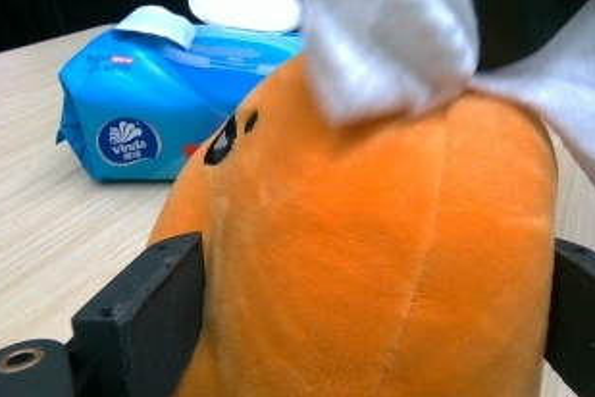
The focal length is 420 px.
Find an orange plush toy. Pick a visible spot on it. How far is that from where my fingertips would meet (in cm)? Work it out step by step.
Where the fingertips would meet: pixel (360, 257), depth ≈ 11.4 cm
Orange plush toy: pixel (370, 288), depth ≈ 6.7 cm
Ahead = object depth - fingertip depth = 6.7 - 11.4 = -4.7 cm
Right of the fingertips ≈ -0.2 cm
Down from the fingertips ≈ 0.2 cm
Total distance = √(ahead² + right² + down²) = √((-4.7)² + (-0.2)² + 0.2²) = 4.7 cm
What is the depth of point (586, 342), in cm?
7.5
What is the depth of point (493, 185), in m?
0.069
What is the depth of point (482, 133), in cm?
7.0
